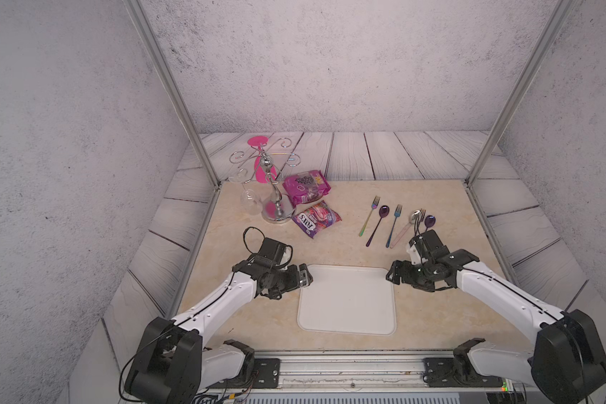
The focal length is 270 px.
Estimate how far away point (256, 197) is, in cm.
95.4
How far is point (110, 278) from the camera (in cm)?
67.1
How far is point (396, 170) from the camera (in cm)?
123.5
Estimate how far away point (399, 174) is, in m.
1.251
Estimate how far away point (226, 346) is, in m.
0.644
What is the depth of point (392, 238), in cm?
103.7
